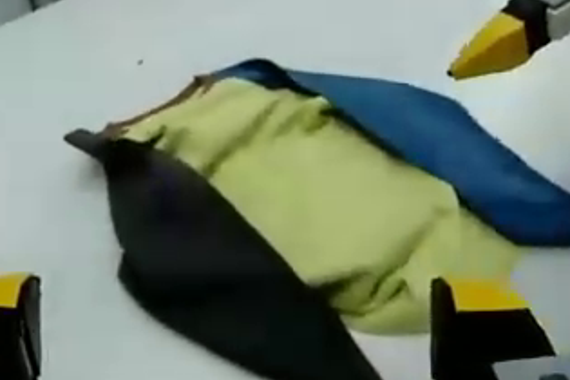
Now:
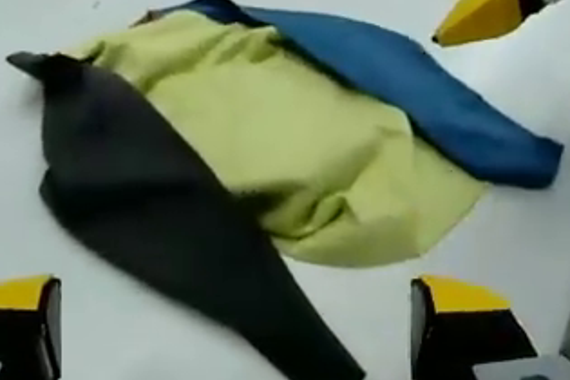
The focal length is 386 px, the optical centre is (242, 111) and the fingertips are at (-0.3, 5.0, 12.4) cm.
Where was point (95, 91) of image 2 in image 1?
[160, 176]
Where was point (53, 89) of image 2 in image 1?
[115, 170]
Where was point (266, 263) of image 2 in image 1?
[333, 331]
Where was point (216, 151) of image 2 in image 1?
[285, 238]
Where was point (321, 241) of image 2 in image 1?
[382, 316]
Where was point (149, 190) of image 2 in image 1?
[227, 280]
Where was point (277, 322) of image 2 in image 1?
out of view
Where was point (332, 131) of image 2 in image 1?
[387, 210]
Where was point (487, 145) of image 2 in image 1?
[526, 211]
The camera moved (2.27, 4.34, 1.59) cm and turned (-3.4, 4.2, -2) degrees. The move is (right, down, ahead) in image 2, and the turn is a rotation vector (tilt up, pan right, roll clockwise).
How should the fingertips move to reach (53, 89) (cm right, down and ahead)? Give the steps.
Same point in image 1: (115, 170)
Lens distortion: too large to triangulate
Depth ≈ 28.4 cm
Right of the camera ≈ -15.3 cm
Down from the camera ≈ -1.8 cm
From the fingertips = (right, down, depth) − fingertips = (-15.3, -1.8, 28.4) − (-0.3, 5.0, 12.4) = (-15.0, -6.8, 16.0) cm
Would closing now pinch that exact spot? no
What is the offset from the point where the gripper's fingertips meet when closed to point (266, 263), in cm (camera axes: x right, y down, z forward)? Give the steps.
Same point in image 1: (333, 331)
Lens distortion: too large to triangulate
Depth ≈ 17.0 cm
Right of the camera ≈ 1.1 cm
Down from the camera ≈ 7.1 cm
From the fingertips = (right, down, depth) − fingertips = (1.1, 7.1, 17.0) − (-0.3, 5.0, 12.4) = (1.4, 2.1, 4.6) cm
Would closing now pinch that exact spot? no
